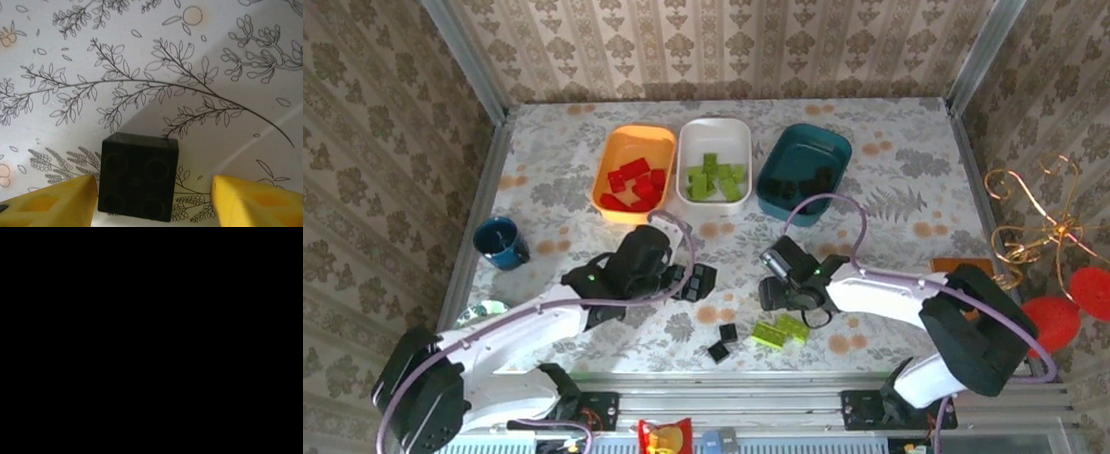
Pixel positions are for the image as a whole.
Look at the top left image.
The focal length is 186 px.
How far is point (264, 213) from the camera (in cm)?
5.7
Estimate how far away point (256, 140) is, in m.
0.089
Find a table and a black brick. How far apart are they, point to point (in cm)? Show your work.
Table: pixel (71, 56), depth ≈ 9.4 cm
Black brick: pixel (138, 176), depth ≈ 7.7 cm
Gap across the image ≈ 6.6 cm
Depth gap = 9.4 - 7.7 = 1.7 cm
Distance = √(gap across the image² + depth gap²) = √(6.6² + 1.7²) = 6.8 cm
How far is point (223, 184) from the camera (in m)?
0.079
